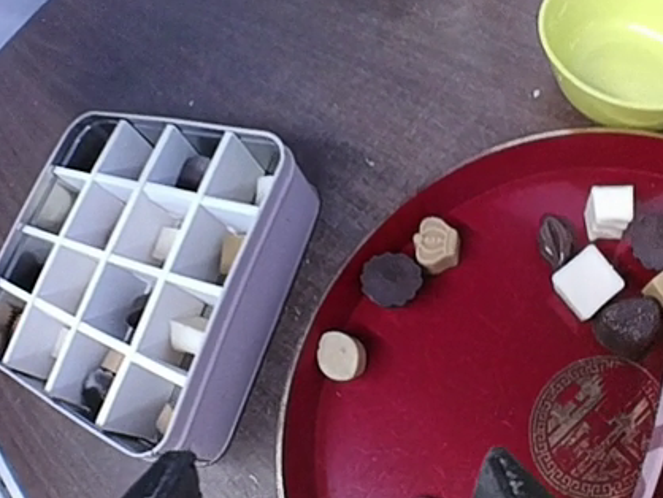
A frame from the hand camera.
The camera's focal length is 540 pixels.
Prompt: With the least rotation, the arm should get the red plate near (481, 367) off the edge of the image. Should the camera yaw left or right?
Response: left

Prompt: Is the left half of the image free of the grey divided box near (170, 268)?
Response: no

Prompt: If the red plate near (481, 367) were pushed directly toward the centre of the photo, which way would it move in the image, left or right?
Response: left

